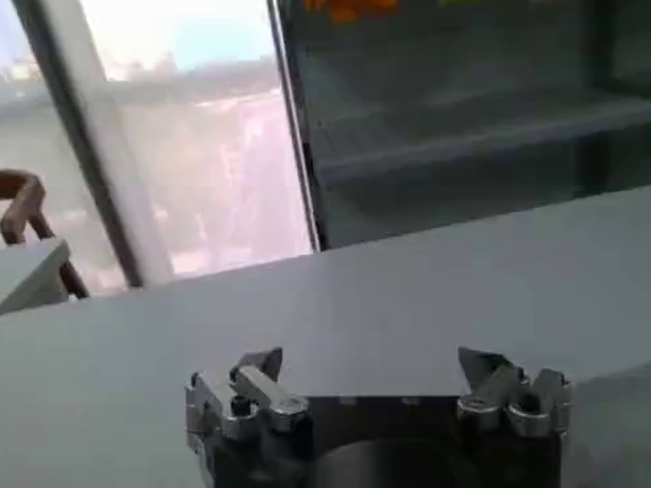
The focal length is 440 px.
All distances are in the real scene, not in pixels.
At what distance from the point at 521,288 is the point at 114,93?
1462mm

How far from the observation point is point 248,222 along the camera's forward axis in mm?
1635

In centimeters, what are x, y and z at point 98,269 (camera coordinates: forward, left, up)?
(169.2, 86.0, -9.9)

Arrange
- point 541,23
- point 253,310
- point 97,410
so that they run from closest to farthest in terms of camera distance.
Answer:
point 97,410 < point 253,310 < point 541,23

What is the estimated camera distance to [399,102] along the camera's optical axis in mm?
1305

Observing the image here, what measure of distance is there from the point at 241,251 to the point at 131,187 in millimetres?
442

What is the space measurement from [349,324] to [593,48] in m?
1.39

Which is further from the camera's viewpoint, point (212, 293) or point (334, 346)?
point (212, 293)

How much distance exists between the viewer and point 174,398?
0.29 metres

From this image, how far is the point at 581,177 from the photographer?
143.0cm

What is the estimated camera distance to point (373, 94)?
4.213ft

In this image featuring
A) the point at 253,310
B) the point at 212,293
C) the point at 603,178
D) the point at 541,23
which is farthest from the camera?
the point at 603,178

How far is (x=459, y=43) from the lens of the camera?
124.8 centimetres

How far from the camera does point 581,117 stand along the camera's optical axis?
1.01 m

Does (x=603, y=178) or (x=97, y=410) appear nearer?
(x=97, y=410)

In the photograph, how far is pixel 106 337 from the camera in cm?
36.8

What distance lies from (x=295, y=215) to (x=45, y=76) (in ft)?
2.91

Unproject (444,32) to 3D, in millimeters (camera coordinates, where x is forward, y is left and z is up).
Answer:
(1232, -340, 601)

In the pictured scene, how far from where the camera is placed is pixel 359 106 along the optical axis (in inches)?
51.06

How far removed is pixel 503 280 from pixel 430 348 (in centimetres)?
10.2

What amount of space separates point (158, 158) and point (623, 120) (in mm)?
1377

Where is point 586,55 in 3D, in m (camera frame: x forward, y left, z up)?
(1.294, -0.795, 0.575)
